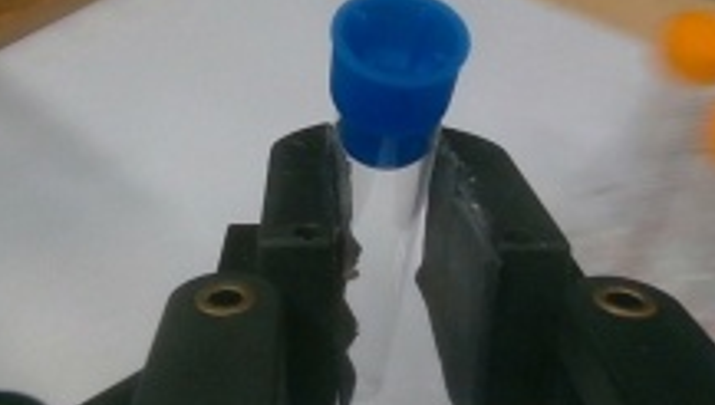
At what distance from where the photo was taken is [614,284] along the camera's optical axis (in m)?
0.077

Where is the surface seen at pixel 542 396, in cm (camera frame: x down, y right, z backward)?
(2.1, 2.0, -8.1)

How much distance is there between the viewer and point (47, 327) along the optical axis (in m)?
0.277

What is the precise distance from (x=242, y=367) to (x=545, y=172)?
0.281m

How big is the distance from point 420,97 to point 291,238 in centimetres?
2.0

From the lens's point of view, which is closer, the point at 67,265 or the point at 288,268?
the point at 288,268

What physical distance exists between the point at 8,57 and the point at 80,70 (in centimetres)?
4.9

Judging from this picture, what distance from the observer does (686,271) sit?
0.208 metres

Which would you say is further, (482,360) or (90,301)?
(90,301)

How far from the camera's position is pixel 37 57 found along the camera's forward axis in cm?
38.9

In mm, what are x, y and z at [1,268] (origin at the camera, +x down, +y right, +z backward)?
(28, -150, -295)

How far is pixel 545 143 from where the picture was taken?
0.336 metres

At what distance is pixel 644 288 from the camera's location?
0.251 ft

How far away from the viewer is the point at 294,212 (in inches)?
3.22

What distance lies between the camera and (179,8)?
416 millimetres

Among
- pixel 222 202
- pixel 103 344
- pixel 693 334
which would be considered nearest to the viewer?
pixel 693 334

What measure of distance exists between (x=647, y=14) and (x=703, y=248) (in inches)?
10.37
